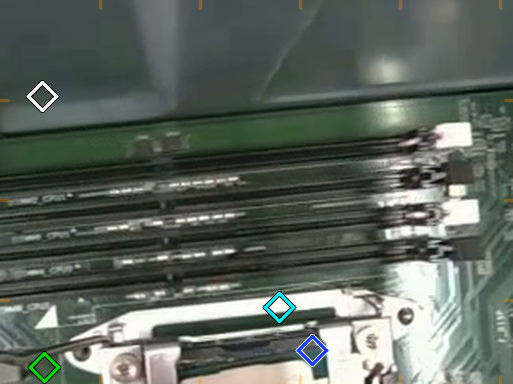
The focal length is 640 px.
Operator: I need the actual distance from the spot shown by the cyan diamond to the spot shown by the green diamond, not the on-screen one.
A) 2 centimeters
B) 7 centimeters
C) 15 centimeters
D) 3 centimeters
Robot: B
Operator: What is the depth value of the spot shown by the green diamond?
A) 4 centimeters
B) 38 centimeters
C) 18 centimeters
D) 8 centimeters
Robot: C
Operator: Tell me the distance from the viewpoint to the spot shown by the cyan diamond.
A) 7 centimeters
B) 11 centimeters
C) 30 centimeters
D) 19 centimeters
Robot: D
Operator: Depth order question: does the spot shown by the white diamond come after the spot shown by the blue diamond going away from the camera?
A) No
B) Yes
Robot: A
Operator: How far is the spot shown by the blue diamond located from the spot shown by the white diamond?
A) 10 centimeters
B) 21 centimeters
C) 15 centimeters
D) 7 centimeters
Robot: A
